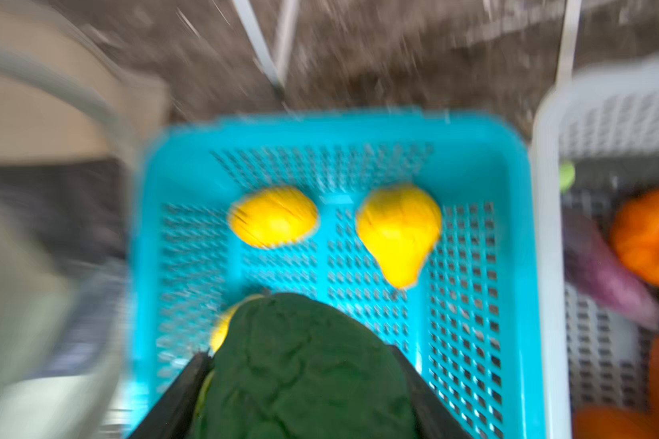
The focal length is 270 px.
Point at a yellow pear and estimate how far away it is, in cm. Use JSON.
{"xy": [399, 214], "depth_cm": 22.0}
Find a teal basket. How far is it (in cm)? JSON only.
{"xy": [460, 323], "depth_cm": 21.5}
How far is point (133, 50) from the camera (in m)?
0.341
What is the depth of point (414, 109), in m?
0.287
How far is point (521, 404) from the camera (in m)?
0.161
